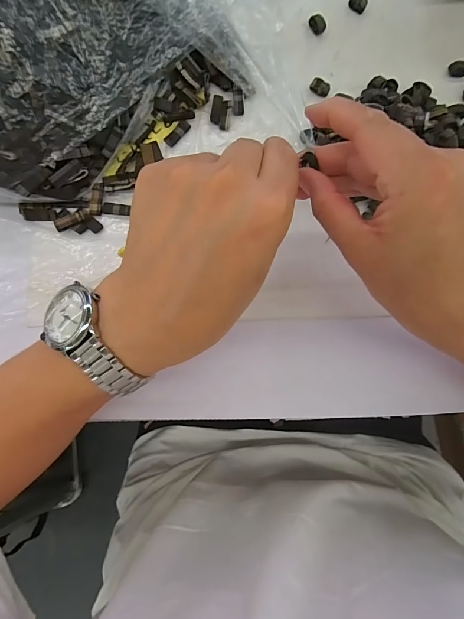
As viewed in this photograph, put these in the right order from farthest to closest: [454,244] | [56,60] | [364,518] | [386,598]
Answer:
1. [364,518]
2. [56,60]
3. [386,598]
4. [454,244]

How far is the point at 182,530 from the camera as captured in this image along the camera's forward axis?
0.295 metres

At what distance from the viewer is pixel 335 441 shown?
445mm

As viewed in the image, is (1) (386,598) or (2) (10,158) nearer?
(1) (386,598)

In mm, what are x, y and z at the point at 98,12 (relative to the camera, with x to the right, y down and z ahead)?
(-101, -223, 259)

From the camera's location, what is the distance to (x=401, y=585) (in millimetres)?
231

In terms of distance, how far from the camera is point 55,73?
0.844ft

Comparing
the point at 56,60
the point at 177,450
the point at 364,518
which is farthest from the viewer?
the point at 177,450

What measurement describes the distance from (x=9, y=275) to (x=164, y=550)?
9.88 inches

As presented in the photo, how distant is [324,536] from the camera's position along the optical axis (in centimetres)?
27.5

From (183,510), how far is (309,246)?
267mm

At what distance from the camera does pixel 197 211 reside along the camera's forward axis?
16.6cm

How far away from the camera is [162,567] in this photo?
0.820 ft

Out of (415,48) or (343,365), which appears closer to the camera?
(343,365)

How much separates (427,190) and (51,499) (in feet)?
3.417

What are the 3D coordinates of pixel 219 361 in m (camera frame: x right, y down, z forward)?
(-0.010, 0.042, 0.283)

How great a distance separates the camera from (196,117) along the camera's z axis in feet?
1.052

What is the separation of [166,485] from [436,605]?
11.36 inches

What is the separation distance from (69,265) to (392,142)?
248 millimetres

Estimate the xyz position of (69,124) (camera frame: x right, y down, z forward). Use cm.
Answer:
(-13.1, -14.9, 27.8)

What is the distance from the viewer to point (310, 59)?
0.336 metres

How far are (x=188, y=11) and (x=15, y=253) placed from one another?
0.234 m

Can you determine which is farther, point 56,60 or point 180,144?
point 180,144
